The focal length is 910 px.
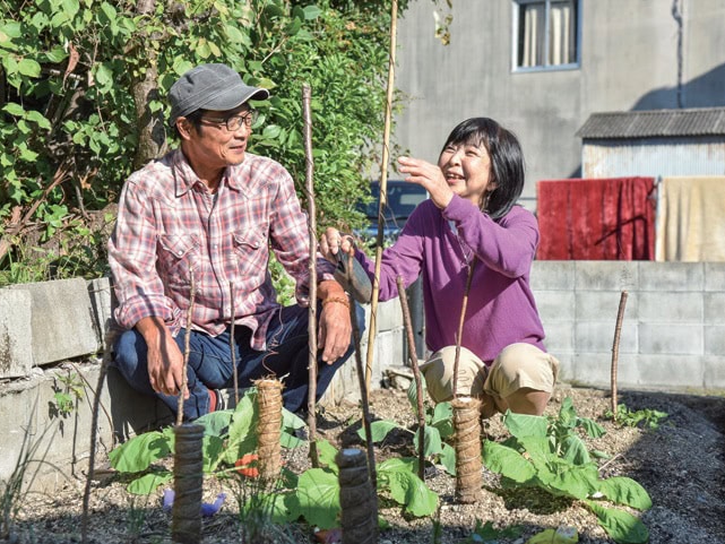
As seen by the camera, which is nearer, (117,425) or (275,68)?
(117,425)

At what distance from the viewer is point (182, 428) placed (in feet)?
6.26

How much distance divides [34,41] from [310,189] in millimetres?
1615

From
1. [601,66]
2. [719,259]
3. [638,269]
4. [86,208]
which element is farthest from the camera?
[601,66]

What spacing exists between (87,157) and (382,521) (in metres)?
2.50

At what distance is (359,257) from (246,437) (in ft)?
2.61

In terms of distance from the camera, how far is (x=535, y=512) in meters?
2.58

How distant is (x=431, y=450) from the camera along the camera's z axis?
2754 mm

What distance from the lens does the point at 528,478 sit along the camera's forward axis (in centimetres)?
253

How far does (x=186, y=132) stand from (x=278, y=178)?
400 mm

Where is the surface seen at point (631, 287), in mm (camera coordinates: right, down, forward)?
(2036, 120, 6900)

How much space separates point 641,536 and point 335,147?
287 centimetres

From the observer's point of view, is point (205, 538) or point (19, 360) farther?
point (19, 360)

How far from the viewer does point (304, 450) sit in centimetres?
312

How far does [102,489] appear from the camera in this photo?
2.71 m

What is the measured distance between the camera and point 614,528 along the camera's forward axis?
2.41 metres

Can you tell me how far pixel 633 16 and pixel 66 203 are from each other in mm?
12337

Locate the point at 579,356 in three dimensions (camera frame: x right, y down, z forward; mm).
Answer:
(1661, 649, 6974)

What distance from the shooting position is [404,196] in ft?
38.0

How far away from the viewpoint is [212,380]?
328 cm

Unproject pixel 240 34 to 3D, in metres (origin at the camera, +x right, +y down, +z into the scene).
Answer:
(-0.47, -0.92, 3.51)

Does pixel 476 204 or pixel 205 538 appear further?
pixel 476 204

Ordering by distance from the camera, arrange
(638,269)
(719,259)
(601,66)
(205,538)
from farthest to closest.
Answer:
(601,66), (719,259), (638,269), (205,538)
